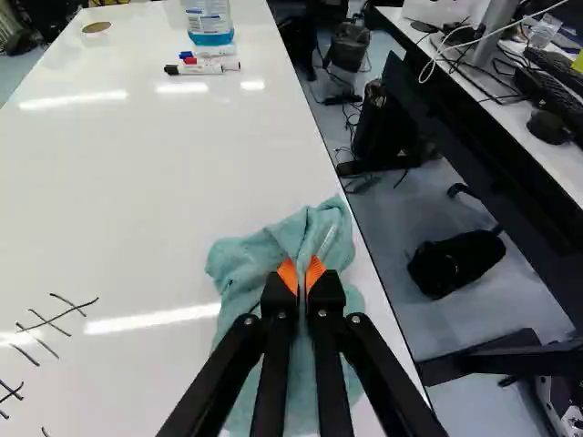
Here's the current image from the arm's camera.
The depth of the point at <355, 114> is 175.0 centimetres.
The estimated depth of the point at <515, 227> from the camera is 48.3 centimetres.
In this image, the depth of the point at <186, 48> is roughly 52.3 centimetres.
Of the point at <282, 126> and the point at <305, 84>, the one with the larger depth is the point at <305, 84>.
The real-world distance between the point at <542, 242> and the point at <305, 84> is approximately 204.6 centimetres.
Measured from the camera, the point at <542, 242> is 43.1 centimetres away.
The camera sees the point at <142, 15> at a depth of 62.9 centimetres.
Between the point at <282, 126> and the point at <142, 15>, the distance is 68.1 centimetres.
